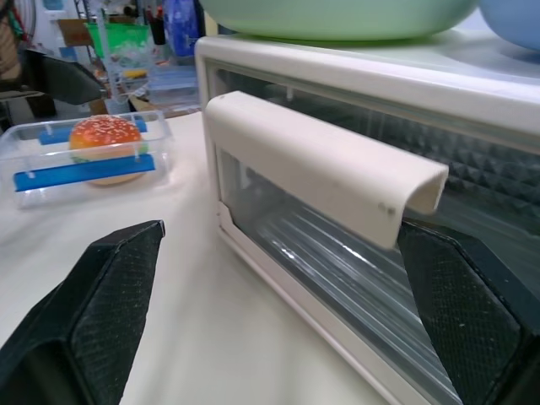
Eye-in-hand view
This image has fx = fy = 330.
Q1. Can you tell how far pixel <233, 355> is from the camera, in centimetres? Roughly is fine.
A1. I'd say 23 centimetres.

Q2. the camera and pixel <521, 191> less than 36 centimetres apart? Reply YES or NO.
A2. YES.

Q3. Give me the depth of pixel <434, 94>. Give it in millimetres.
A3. It's about 111 millimetres away.

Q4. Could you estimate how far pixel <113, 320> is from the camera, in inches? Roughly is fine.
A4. 3 inches, roughly.

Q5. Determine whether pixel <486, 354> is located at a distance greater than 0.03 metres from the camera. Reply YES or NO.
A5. YES.

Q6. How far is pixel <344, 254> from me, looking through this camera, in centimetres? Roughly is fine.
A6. 26 centimetres or so.

